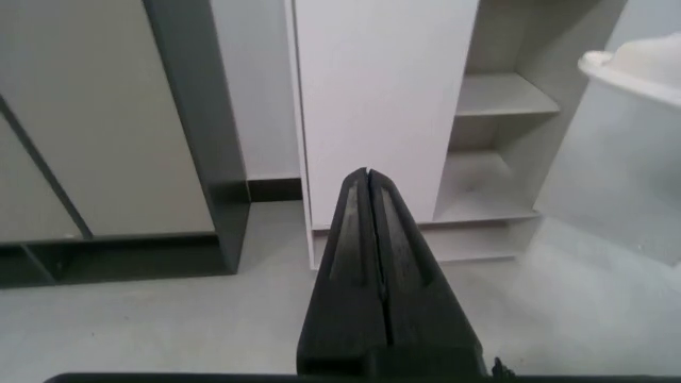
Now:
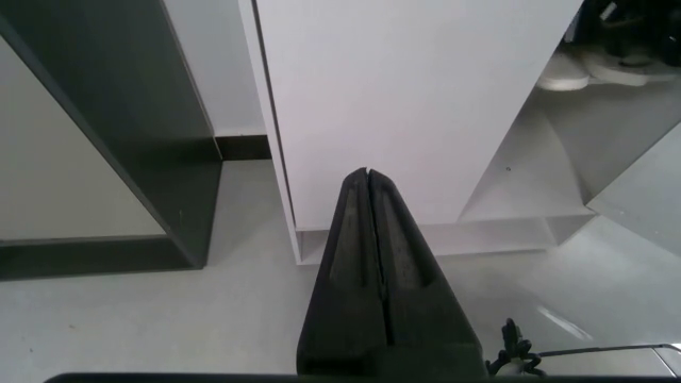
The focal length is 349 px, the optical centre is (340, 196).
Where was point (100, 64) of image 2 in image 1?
[196, 103]
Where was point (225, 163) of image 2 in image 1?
[252, 204]
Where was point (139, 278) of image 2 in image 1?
[183, 283]
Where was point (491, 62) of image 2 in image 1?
[430, 88]
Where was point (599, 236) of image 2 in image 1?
[560, 248]
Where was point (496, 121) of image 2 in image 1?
[443, 130]
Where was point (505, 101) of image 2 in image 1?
[445, 115]
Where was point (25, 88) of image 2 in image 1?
[161, 108]
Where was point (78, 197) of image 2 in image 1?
[162, 194]
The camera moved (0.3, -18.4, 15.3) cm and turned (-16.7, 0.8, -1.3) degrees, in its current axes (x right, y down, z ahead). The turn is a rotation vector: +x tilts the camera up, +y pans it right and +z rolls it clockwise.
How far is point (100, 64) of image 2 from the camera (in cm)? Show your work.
In image 1: (196, 103)
Lens distortion: small
Without the rotation = (196, 103) rotated by (16.7, -0.8, 1.3) degrees = (174, -24)
Shift in y = -24 - 64 = -88 px
Pixels from centre = -24 - 196 = -220 px
Depth = (focal length × move down - pixels from centre × move ahead) / shift = (349 × (-18.4) - (-220) × 15.3) / (-88) = (-6421.6 - (-3366)) / (-88) = -3055.6 / (-88) = 34.7 cm
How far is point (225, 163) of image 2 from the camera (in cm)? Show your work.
In image 1: (252, 204)
Lens distortion: small
Without the rotation = (252, 204) rotated by (16.7, -0.8, 1.3) degrees = (244, 98)
Shift in y = 98 - 163 = -65 px
Pixels from centre = 98 - 196 = -98 px
Depth = (focal length × move down - pixels from centre × move ahead) / shift = (349 × (-18.4) - (-98) × 15.3) / (-65) = (-6421.6 - (-1499.4)) / (-65) = -4922.2 / (-65) = 75.7 cm
